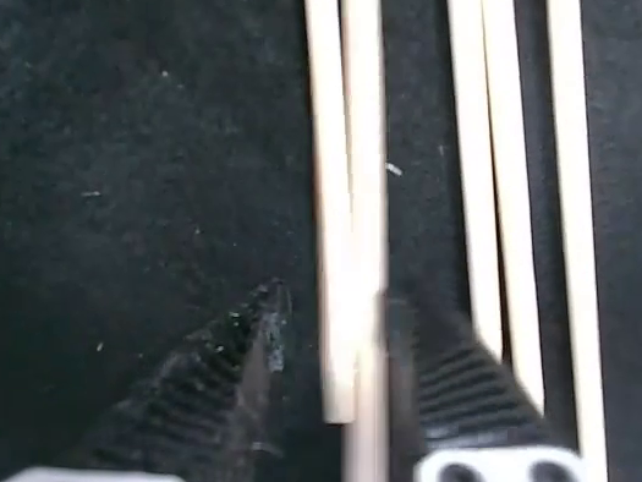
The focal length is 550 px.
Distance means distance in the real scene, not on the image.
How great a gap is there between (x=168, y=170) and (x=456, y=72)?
6.1 centimetres

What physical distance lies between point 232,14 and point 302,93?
0.77 inches

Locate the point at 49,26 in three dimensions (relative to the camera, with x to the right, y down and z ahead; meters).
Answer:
(-0.051, -0.040, 0.104)

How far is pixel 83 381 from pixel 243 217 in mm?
50

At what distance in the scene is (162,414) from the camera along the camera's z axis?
90 millimetres

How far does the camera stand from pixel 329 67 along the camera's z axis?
0.108 m

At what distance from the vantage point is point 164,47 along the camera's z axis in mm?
106

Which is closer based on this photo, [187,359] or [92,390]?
[187,359]

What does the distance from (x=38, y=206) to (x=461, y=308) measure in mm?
91

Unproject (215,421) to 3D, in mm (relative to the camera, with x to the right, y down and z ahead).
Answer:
(-17, 29, 90)

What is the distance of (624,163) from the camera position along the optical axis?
0.117 m

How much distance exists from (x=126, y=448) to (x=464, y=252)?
7.5 centimetres

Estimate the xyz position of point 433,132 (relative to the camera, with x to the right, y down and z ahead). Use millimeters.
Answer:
(23, -22, 113)

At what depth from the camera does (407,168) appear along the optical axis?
4.52 inches

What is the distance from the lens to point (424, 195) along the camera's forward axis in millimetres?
117

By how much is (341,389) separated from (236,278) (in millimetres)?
35

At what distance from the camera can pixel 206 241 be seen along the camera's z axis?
11.6 cm

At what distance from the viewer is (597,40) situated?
0.110 meters

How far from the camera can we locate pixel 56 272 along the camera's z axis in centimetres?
11.6
